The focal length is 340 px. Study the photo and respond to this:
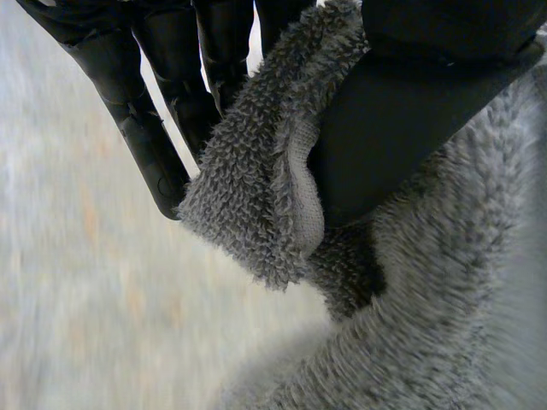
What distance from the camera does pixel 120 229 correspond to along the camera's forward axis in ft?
1.862

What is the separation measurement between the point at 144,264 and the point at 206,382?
8.27 inches

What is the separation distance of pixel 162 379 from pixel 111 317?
0.125 meters

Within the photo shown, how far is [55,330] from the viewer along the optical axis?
505 mm

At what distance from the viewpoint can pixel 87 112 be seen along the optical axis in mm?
633

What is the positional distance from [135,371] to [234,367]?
14.8 cm

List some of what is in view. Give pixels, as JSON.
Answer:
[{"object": "towel", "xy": [257, 196]}]

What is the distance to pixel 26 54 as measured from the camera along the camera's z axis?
0.660 metres

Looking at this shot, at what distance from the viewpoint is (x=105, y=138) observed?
620mm

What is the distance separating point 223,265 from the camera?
1.854 feet

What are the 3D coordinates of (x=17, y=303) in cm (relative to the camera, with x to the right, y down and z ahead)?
(-39.5, 14.8, 51.2)

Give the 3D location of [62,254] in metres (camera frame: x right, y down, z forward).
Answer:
(-0.345, 0.077, 0.543)

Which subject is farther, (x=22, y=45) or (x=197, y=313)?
(x=22, y=45)

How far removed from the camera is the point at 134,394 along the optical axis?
1.604 ft

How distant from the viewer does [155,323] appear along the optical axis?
52.4 cm

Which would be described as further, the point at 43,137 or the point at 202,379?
the point at 43,137

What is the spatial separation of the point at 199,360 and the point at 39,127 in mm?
507
